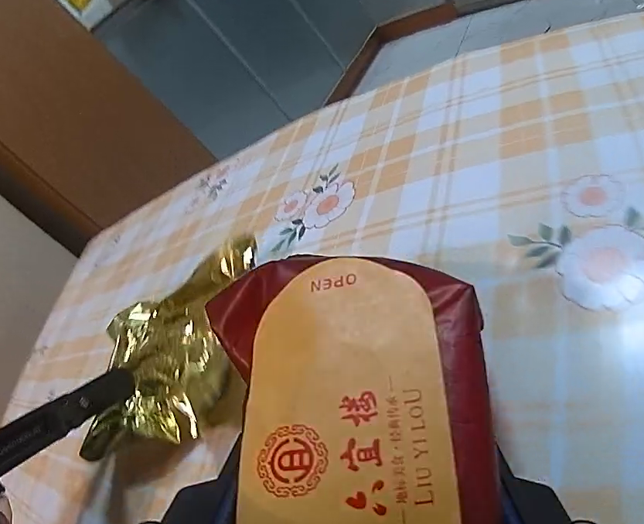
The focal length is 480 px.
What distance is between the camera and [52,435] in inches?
7.28

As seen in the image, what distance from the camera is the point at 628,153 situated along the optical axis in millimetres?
175

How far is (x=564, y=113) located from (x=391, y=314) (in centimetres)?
18.1

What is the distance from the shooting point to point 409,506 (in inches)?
3.08

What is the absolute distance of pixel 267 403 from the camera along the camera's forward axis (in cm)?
9.8

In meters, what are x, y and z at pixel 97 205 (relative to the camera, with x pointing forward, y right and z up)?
(0.848, -0.436, 0.119)

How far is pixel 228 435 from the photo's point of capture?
0.217m

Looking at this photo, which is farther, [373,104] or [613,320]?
[373,104]

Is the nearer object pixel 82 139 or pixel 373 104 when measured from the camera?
pixel 373 104

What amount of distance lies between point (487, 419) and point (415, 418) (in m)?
0.015

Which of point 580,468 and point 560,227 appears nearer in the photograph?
point 580,468

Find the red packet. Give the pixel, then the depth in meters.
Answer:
(356,489), 0.082 meters

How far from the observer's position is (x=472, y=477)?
8.0 cm

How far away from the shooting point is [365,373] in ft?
0.315

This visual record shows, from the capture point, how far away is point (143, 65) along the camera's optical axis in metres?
1.018

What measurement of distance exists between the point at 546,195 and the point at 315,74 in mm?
1434

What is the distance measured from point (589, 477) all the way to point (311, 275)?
9.9cm

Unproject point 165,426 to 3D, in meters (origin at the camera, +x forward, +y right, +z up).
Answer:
(0.226, -0.082, -0.082)
